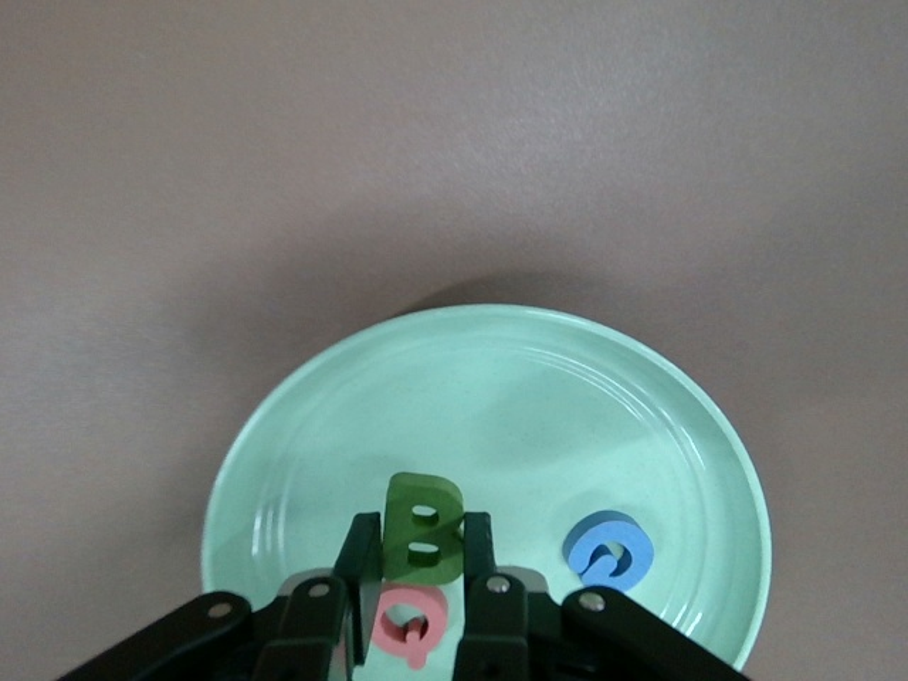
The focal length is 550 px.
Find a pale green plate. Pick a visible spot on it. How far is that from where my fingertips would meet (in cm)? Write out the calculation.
Where the fingertips would meet: at (421, 542), depth ≈ 16.4 cm
Pale green plate: at (554, 417), depth ≈ 20.1 cm
Ahead = object depth − fingertip depth = 20.1 − 16.4 = 3.7 cm
Right of the fingertips ≈ 4.6 cm
Down from the fingertips ≈ -3.2 cm
Distance = √(ahead² + right² + down²) = √(3.7² + 4.6² + (-3.2)²) = 6.7 cm
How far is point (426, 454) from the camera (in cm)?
20.6
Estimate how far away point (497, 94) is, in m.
0.182
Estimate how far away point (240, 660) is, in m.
0.104
